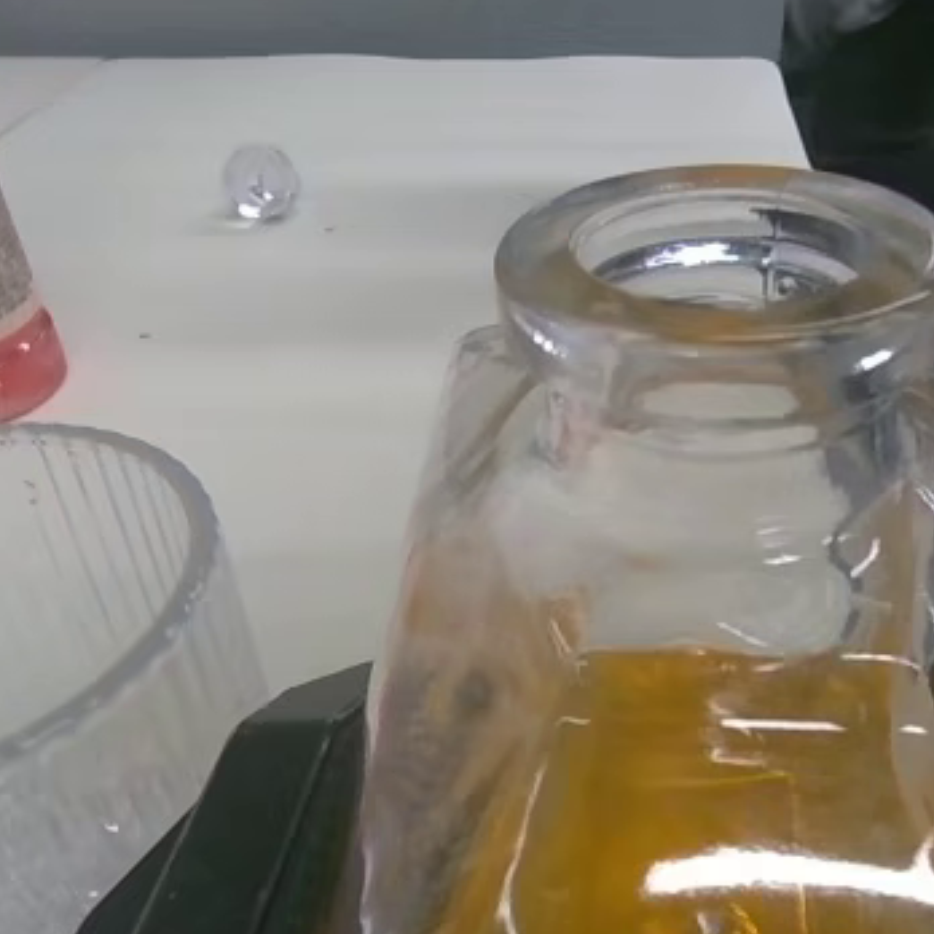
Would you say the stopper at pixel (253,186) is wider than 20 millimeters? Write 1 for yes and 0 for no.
1
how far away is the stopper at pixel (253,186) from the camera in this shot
44.1 centimeters
